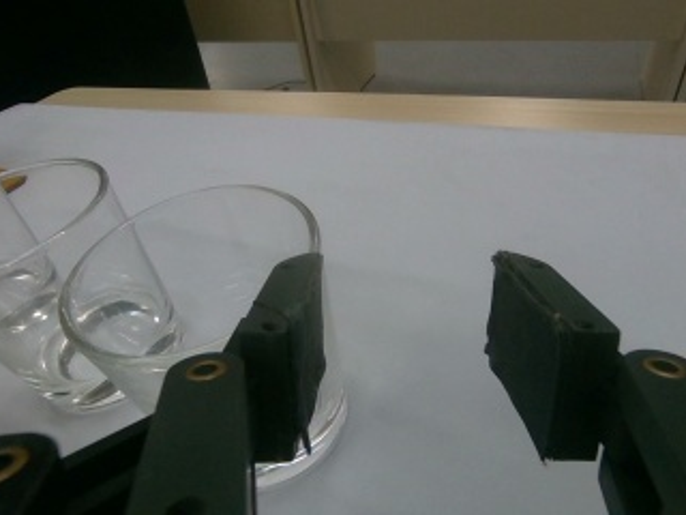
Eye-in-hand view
[request] How much is the distance from the spot at pixel (530,106) to the white mat at (556,194)? No need to be exact. Answer in a sentence.
[reply] The distance of the spot at pixel (530,106) from the white mat at (556,194) is about 164mm.
[request] How far is the spot at pixel (194,183) from me, looking through this camera? No need to be exact. Answer in a sentence.
[reply] Relative to the camera, the spot at pixel (194,183) sits at a depth of 339mm.
[request] What depth does the camera see the white mat at (556,194) at? No need to be exact. Tell me briefly.
[reply] The white mat at (556,194) is at a depth of 268mm.
[request] Give the depth of the spot at pixel (28,39) relative to the camera. No need to be exact. Answer in a sentence.
[reply] The distance from the camera to the spot at pixel (28,39) is 1093mm.
